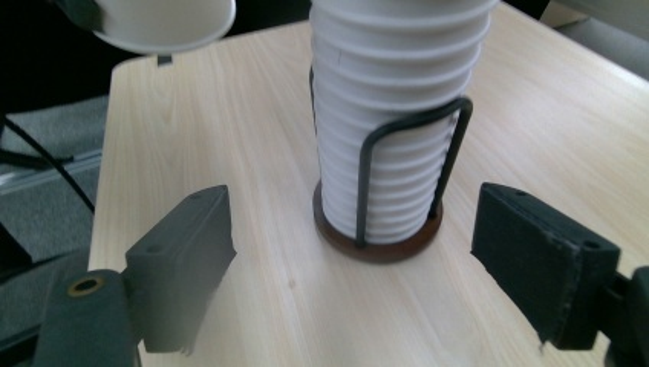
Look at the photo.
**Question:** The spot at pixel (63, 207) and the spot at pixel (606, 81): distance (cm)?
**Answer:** About 143.4 cm, straight-line.

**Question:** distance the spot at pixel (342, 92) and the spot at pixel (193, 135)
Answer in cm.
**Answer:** approx 24.9 cm

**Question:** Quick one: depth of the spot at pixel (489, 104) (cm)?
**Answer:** The spot at pixel (489, 104) sits about 36.9 cm away.

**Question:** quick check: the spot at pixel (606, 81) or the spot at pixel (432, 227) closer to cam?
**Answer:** The spot at pixel (432, 227) is nearer the lens.

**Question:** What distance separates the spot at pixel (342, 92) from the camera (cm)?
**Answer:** The camera is 16.7 cm from the spot at pixel (342, 92).

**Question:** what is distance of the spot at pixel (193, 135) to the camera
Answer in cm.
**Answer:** 36.4 cm.

